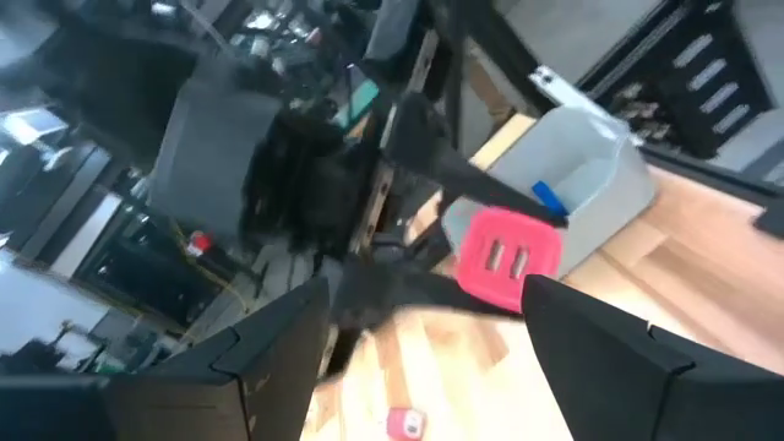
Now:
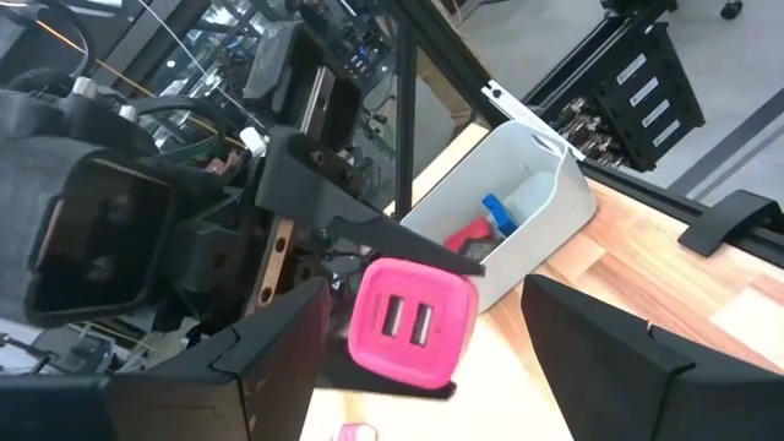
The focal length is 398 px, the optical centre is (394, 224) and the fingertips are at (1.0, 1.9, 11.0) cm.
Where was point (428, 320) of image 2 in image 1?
[524, 260]
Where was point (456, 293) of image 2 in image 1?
[548, 239]
